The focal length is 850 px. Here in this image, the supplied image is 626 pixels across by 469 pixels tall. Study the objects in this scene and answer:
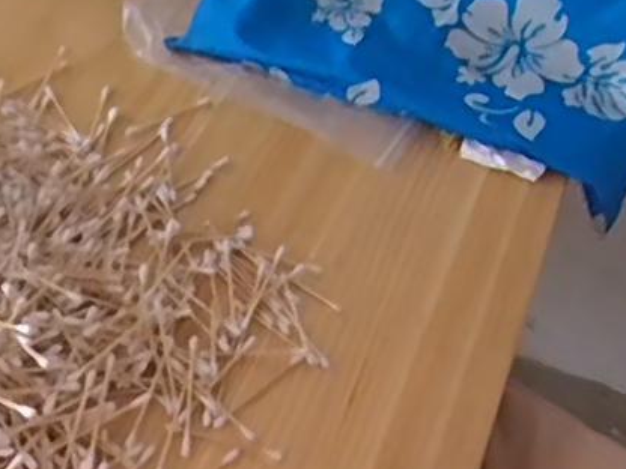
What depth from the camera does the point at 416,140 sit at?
23.61 inches

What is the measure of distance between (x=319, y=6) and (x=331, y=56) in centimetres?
5.7

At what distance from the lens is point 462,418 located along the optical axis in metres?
0.51

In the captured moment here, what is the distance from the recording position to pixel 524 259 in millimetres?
558

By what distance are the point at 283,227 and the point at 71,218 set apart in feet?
0.46

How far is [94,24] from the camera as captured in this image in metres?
0.67

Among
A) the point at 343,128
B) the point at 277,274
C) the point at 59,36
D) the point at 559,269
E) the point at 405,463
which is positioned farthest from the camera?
the point at 559,269

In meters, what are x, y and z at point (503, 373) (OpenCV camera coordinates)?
(0.117, 0.085, 0.526)

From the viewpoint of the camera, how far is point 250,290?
0.54 metres

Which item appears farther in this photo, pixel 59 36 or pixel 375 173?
pixel 59 36

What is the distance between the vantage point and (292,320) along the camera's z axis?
0.53m

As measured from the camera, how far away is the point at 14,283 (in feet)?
1.61

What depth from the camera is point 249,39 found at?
2.031ft

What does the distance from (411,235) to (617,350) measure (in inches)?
15.77

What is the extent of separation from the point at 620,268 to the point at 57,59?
0.52 metres

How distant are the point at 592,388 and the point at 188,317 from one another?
1.817 feet

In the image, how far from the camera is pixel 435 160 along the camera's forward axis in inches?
23.30

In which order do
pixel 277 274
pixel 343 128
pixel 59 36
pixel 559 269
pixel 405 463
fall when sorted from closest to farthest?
pixel 405 463, pixel 277 274, pixel 343 128, pixel 59 36, pixel 559 269

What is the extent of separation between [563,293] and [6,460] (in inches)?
22.35

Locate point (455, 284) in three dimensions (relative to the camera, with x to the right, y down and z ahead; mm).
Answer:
(92, 32, 555)

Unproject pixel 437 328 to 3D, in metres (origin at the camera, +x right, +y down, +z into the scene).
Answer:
(0.079, 0.059, 0.541)

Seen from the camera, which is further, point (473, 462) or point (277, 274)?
point (277, 274)

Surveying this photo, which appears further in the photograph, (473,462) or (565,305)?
(565,305)
